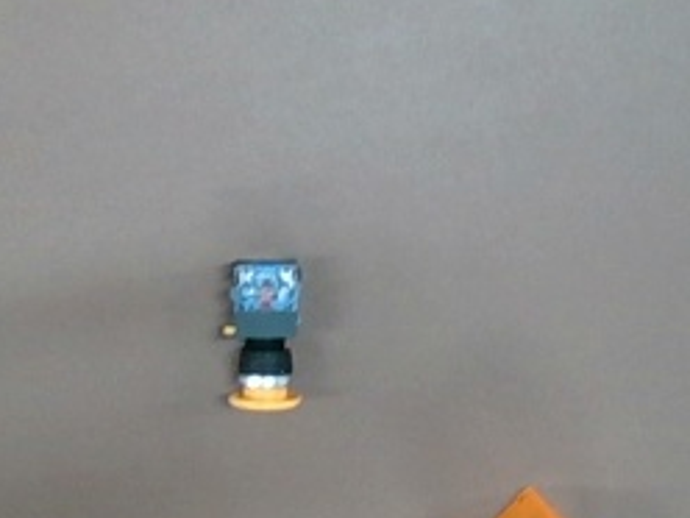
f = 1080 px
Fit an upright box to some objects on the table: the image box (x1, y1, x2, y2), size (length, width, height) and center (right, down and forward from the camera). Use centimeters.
1. small toy figure: [223, 259, 303, 412], [7.6, 3.6, 2.9], [-4.3, 4.0, 57.1] cm

